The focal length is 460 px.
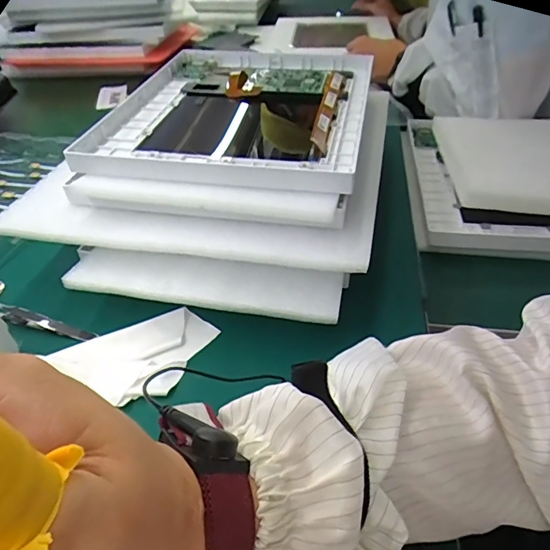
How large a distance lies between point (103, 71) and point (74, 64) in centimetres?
5.7

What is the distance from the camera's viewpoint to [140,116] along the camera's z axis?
1.638 feet

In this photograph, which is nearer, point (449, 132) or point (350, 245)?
point (350, 245)

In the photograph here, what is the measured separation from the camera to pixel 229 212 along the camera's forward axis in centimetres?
37.3

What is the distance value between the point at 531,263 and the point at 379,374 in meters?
0.36

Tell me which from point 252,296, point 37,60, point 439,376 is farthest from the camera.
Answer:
point 37,60

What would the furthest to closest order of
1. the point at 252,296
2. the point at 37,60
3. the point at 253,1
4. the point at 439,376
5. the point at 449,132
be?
1. the point at 253,1
2. the point at 37,60
3. the point at 449,132
4. the point at 252,296
5. the point at 439,376

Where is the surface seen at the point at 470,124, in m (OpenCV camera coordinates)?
(0.254, -0.196, 0.605)

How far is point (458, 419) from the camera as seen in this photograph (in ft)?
0.70

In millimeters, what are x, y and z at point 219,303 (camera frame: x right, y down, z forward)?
(-43, 22, 363)

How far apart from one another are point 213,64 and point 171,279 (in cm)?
35.9

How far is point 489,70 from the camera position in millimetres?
532

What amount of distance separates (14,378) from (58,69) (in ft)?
3.27

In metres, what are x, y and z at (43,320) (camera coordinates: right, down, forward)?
(-0.198, 0.039, 0.398)

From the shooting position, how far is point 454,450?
0.20 m

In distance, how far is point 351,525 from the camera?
0.532ft

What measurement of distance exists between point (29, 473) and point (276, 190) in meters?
0.31

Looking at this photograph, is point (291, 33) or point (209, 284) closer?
point (209, 284)

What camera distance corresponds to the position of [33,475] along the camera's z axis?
90 millimetres

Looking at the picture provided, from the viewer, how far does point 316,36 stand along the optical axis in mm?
1123

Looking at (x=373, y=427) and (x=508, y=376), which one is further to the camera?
(x=508, y=376)

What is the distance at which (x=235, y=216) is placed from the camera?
1.222ft

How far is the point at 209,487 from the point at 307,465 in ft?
0.12
